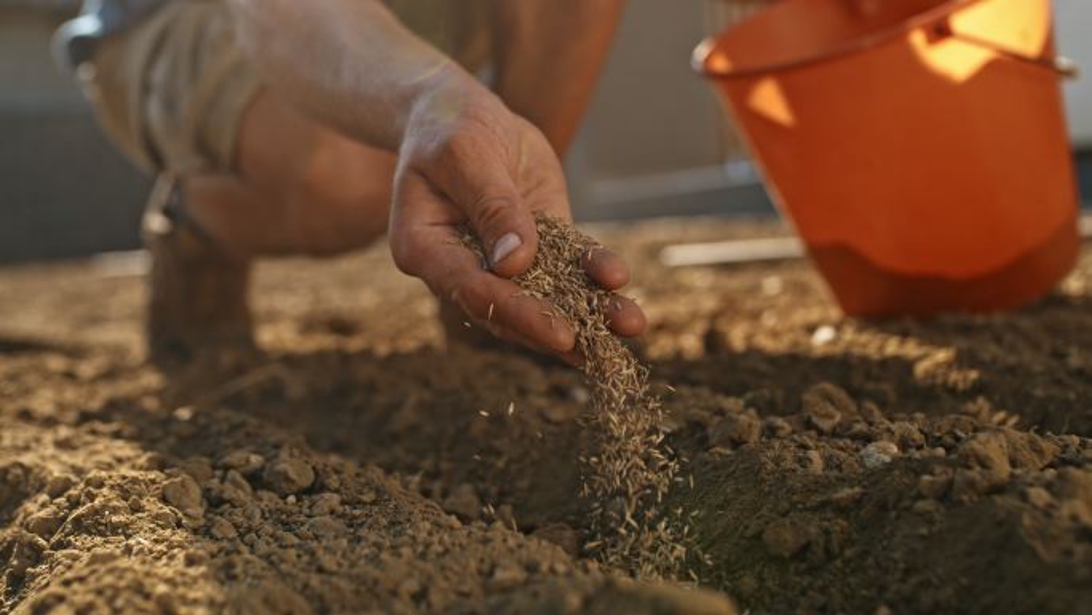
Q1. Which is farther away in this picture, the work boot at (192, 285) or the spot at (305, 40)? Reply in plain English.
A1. Between the work boot at (192, 285) and the spot at (305, 40), the greater distance from the camera belongs to the work boot at (192, 285).

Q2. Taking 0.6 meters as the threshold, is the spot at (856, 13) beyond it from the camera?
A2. Yes

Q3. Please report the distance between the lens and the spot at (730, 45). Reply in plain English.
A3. The camera sees the spot at (730, 45) at a depth of 1.38 meters.

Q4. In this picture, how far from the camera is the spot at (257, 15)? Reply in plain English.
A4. The distance from the camera to the spot at (257, 15) is 1.13 meters.

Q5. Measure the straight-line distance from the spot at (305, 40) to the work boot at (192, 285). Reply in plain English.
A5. The distance from the spot at (305, 40) to the work boot at (192, 285) is 0.47 meters.

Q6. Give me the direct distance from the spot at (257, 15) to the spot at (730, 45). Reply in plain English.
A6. The distance of the spot at (257, 15) from the spot at (730, 45) is about 0.40 meters.

